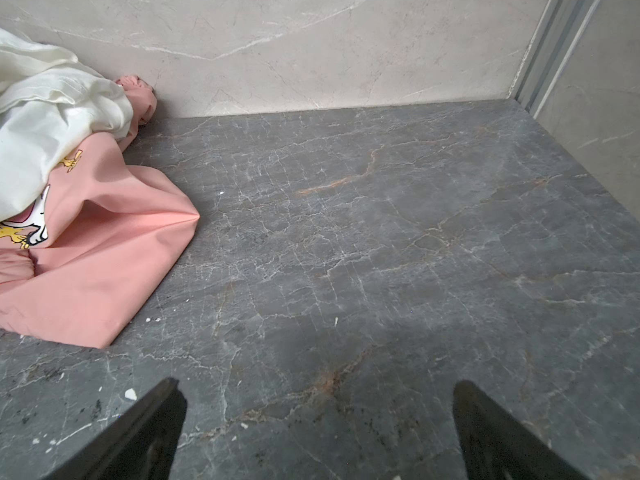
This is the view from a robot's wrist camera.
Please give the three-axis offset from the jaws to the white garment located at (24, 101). I'd say 250 mm left, 76 mm up and 199 mm forward.
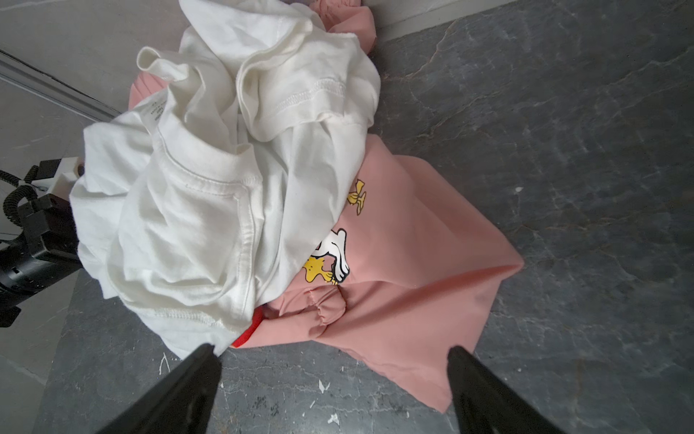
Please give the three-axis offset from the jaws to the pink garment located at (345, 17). I'd say 15 mm right, 143 mm up and 233 mm forward.
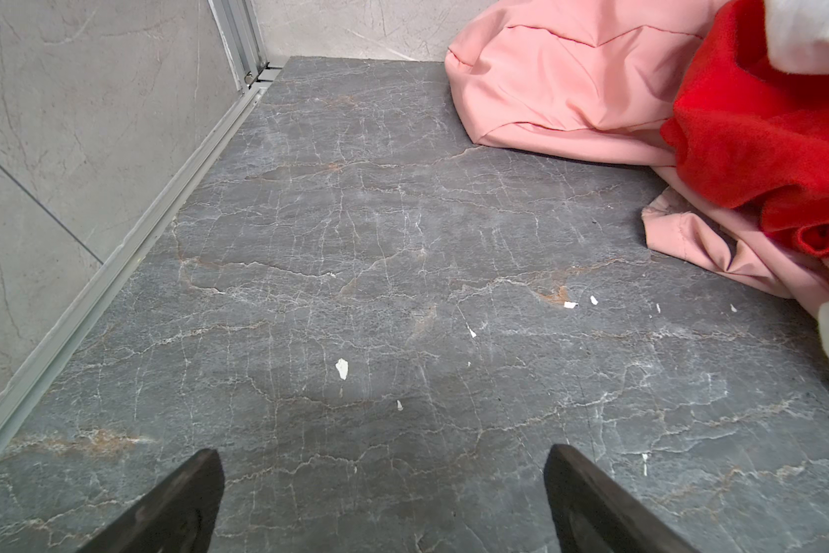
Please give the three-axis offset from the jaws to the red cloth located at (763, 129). I'd say 182 mm right, 78 mm up and 108 mm forward.
